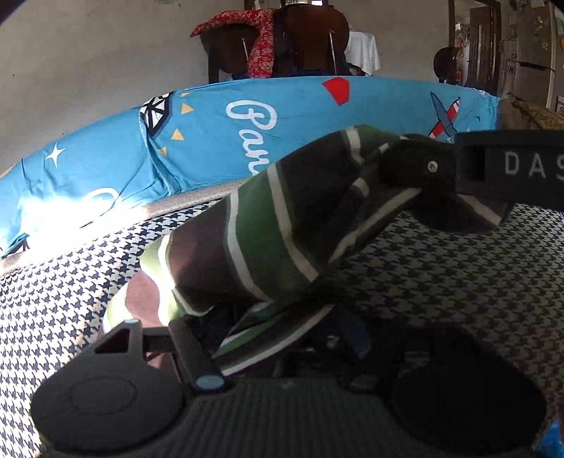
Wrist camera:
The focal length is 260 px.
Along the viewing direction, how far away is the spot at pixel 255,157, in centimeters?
That's 41.8 centimeters.
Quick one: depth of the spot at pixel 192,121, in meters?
I'd estimate 0.362 meters.
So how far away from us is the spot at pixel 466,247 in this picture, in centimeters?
29.5 centimeters or so.
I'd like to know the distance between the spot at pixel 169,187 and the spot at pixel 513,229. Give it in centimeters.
Straight line: 56.8 centimeters.
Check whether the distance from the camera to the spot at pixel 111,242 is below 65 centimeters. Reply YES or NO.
YES
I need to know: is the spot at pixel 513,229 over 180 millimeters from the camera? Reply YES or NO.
YES
